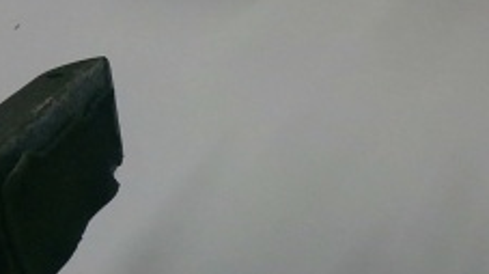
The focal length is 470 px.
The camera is 14.2 centimeters above the table.
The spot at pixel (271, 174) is 0.0 centimeters above the table.
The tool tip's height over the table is 5.8 centimeters.
